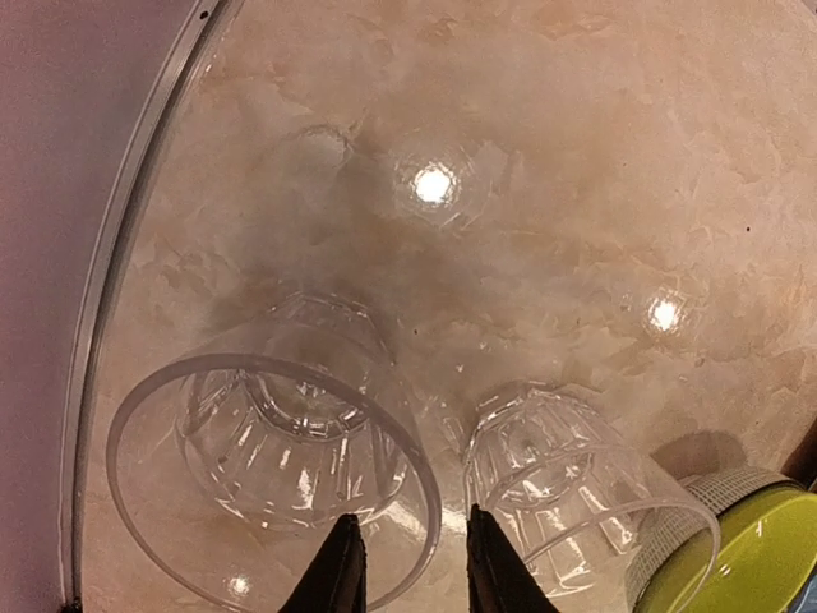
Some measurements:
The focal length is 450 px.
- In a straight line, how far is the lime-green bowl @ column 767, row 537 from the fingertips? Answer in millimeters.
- approx 223 millimetres
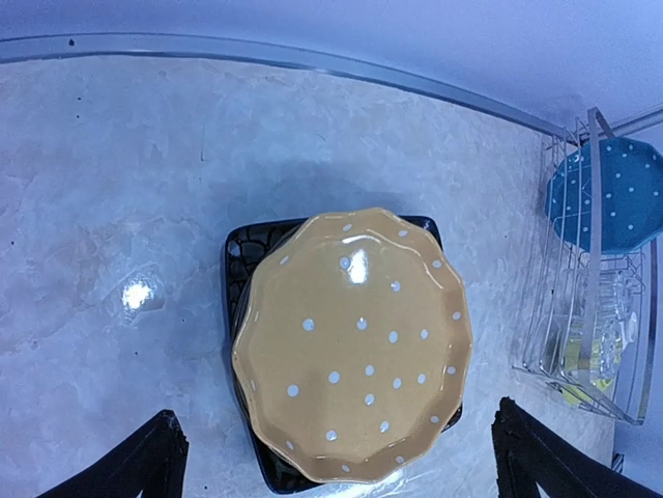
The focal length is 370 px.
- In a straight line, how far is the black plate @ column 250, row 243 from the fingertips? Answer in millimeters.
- approx 164 millimetres
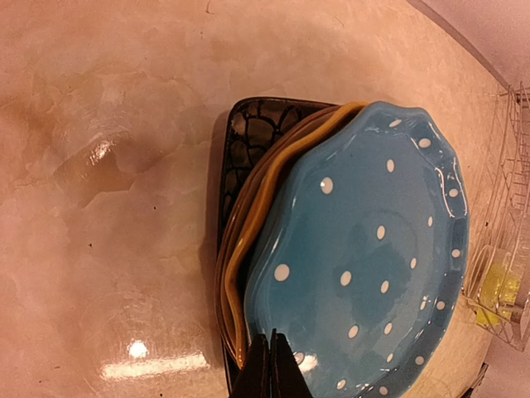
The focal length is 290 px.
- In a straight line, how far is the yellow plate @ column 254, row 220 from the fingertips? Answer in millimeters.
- approx 47 millimetres
